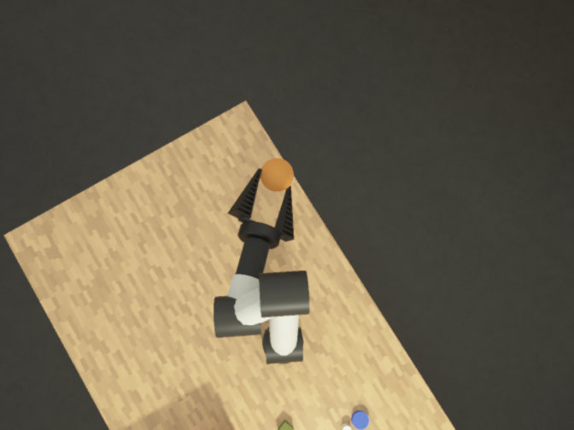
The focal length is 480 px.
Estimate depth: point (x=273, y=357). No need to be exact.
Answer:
Seen from the camera, point (x=273, y=357) lies at a depth of 103 centimetres.
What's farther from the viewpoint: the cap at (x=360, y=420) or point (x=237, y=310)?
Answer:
Between point (x=237, y=310) and the cap at (x=360, y=420), the one that lies farther from the camera is the cap at (x=360, y=420).
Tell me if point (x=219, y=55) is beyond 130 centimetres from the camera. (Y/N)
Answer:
Y
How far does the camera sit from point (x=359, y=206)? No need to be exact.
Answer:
As far as I can tell, point (x=359, y=206) is 213 centimetres from the camera.
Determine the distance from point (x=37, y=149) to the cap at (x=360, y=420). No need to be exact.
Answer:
Straight-line distance, point (x=37, y=149) to the cap at (x=360, y=420): 179 centimetres.
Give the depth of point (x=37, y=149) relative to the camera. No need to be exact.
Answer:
From where the picture was taken, point (x=37, y=149) is about 213 centimetres away.
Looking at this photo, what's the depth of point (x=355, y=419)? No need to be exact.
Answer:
Measured from the camera, point (x=355, y=419) is 113 centimetres away.
